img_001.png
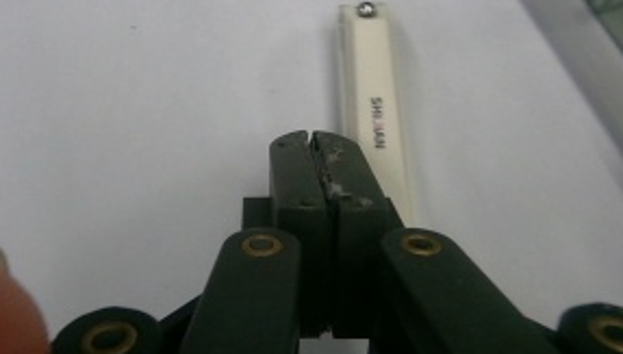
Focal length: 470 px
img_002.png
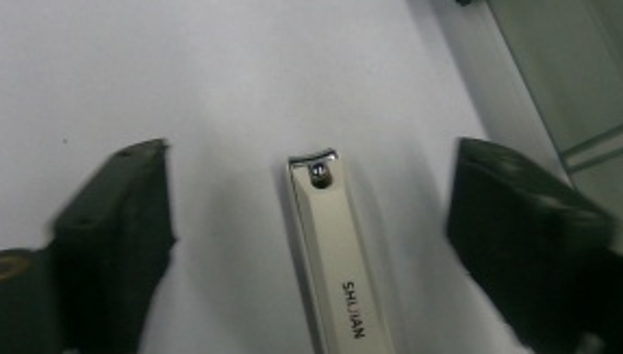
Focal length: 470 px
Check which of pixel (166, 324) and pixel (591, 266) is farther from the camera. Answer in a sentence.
That's pixel (166, 324).
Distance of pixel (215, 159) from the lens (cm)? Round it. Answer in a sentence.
Its depth is about 11cm.
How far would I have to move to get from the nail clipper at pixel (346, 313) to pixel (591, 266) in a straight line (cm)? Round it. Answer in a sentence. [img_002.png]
I'd say 5cm.
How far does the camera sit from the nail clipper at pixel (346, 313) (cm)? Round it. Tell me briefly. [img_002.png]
About 10cm.
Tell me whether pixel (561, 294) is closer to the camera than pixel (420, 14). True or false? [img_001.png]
True.
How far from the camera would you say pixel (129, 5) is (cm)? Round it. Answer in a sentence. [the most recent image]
Its depth is about 12cm.
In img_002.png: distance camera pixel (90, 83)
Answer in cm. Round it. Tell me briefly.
11cm.
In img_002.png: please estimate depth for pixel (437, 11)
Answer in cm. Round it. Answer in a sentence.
The depth is 12cm.
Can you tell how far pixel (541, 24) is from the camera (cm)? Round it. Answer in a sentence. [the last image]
Its depth is about 11cm.
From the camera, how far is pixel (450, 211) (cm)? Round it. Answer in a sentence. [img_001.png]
That's 11cm.
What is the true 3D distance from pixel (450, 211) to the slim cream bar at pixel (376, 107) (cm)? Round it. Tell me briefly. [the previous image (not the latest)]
Looks like 3cm.
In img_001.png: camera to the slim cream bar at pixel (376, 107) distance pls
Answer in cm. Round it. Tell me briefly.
11cm, roughly.
